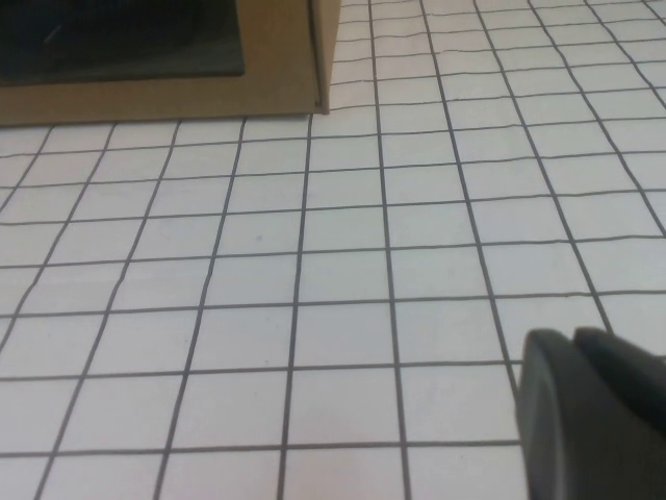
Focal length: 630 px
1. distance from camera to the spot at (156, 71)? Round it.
around 17 inches
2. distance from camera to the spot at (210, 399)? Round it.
around 11 inches
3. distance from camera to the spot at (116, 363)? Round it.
around 11 inches
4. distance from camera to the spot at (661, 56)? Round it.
around 19 inches
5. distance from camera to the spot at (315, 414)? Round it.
around 10 inches
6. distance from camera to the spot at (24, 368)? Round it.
around 12 inches
